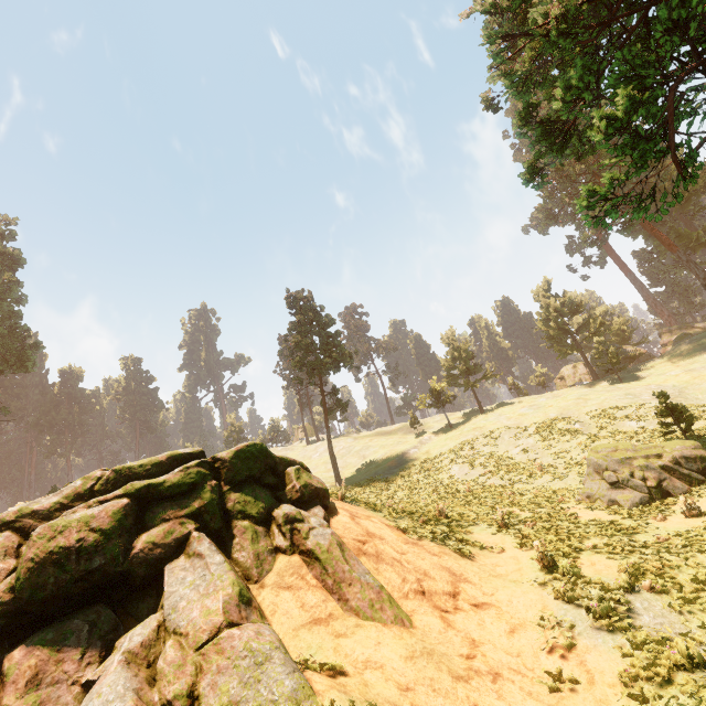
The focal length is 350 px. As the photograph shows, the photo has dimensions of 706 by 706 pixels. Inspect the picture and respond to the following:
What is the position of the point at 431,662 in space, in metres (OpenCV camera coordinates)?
(1.63, 6.39, 7.29)

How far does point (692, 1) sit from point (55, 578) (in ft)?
63.7

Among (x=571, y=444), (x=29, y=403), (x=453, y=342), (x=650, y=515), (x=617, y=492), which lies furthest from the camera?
(x=29, y=403)

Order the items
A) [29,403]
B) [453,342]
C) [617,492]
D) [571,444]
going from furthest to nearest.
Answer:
[29,403] → [453,342] → [571,444] → [617,492]

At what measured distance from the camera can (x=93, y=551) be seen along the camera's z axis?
8.00 metres

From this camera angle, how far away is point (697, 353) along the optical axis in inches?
1597

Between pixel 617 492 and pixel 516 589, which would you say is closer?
pixel 516 589

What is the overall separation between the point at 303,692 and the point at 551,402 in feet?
136

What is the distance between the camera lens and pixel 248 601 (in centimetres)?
772

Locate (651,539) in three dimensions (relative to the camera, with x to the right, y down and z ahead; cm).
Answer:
(1045, 655, 1237)

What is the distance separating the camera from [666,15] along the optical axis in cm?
851

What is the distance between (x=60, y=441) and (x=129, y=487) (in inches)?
3144

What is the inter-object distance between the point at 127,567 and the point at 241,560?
2596 mm

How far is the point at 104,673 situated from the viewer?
20.9 ft

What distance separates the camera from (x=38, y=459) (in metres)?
74.0

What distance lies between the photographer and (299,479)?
11.9m

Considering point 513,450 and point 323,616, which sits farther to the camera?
point 513,450

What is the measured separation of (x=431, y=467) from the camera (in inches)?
1340

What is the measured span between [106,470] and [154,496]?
233 centimetres

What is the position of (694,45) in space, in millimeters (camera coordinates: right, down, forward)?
(11546, -10389, 11938)

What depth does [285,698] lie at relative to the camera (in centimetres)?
554

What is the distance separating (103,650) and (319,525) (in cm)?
531

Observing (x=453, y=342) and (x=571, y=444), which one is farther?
(x=453, y=342)
